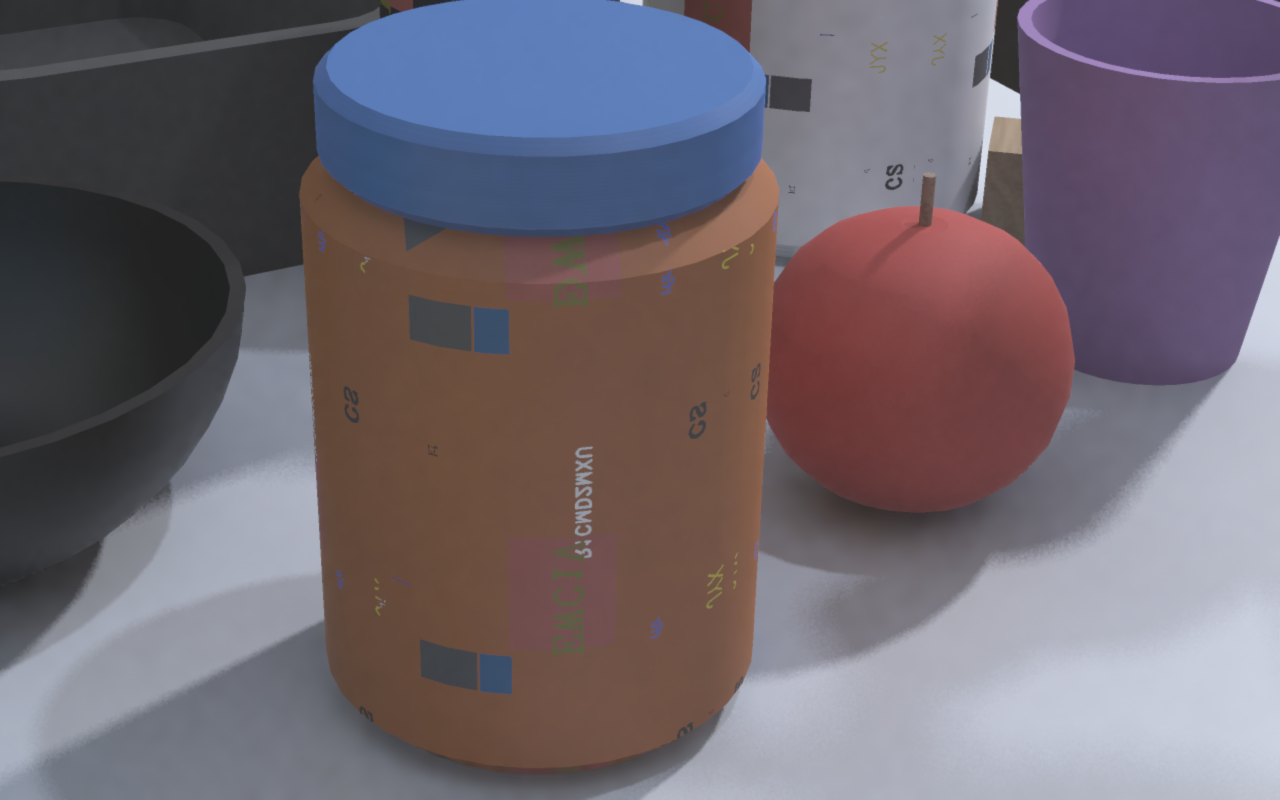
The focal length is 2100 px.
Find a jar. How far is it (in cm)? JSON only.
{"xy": [539, 374], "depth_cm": 30.2}
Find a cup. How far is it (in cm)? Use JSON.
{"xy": [1152, 175], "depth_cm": 44.1}
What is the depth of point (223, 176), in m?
0.50
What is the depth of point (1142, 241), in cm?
45.0
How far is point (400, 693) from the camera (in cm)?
33.7
